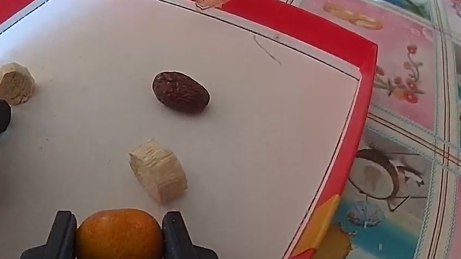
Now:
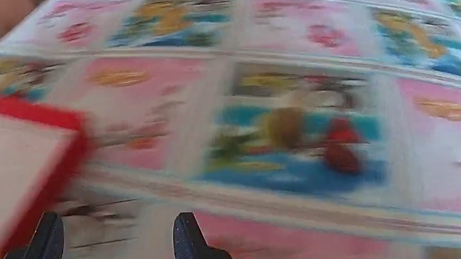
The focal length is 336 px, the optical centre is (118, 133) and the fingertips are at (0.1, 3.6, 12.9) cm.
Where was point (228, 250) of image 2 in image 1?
out of view
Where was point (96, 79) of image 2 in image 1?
[326, 9]
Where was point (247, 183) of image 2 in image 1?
out of view
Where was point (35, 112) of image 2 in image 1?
[305, 18]
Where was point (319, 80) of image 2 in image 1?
out of view
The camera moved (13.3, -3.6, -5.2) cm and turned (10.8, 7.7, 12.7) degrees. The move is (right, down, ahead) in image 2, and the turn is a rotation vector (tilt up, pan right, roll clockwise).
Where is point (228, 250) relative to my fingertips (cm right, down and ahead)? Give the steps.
Match in image 1: out of view, so can't triangulate
Estimated depth ~ 15.4 cm
Right of the camera ~ 5.5 cm
Down from the camera ~ 5.8 cm
From the fingertips = (right, down, depth) - fingertips = (5.5, 5.8, 15.4) - (0.1, 3.6, 12.9) = (5.4, 2.2, 2.5) cm
Would closing now pinch that exact spot? no
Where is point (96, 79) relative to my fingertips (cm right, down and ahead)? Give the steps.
Match in image 1: (326, 9)
Lens distortion: too large to triangulate
Estimated depth ~ 30.0 cm
Right of the camera = (x - centre x) * depth / focal length = (96 - 118) * 30.0 / 336 = -2.0 cm
Down from the camera = (y - centre y) * depth / focal length = (79 - 133) * 30.0 / 336 = -4.8 cm
From the fingertips = (right, down, depth) - fingertips = (-2.0, -4.8, 30.0) - (0.1, 3.6, 12.9) = (-2.1, -8.4, 17.1) cm
Would closing now pinch that exact spot? no
